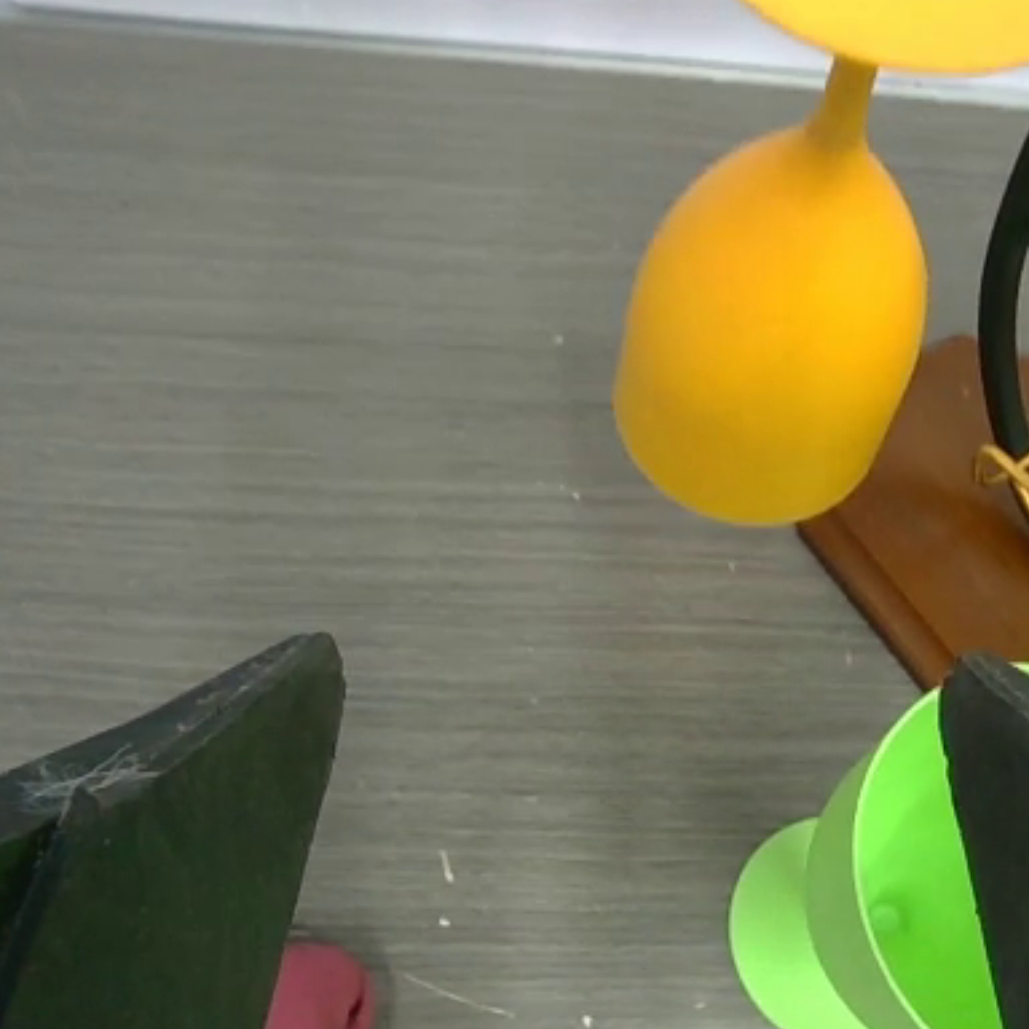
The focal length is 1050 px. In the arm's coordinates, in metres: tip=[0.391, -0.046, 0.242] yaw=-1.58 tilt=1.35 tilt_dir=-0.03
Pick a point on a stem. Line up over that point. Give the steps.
Stem: at (842, 116)
Going straight down, the gripper lands at: (579, 893)
Gap right in the picture ≈ 0.041 m
Gap up in the picture ≈ 0.120 m
Picture right, in the arm's axes = (cos(yaw), sin(yaw)) = (cos(-1.58), sin(-1.58)) = (-0.009, -1.000)
Picture up, in the arm's axes = (-sin(yaw), cos(yaw)) = (1.000, -0.009)
Move = gap right × picture right + gap up × picture up = 0.041 × (-0.009, -1.000) + 0.120 × (1.000, -0.009) = (0.120, -0.042) m
Target = tip + move = (0.391, -0.046) + (0.120, -0.042) = (0.511, -0.088) m
Length of the move = √(0.120² + (-0.042)²) = 0.127 m
Lined up before moving (within 0.02 m)? 0.127 ≥ 0.02, so no
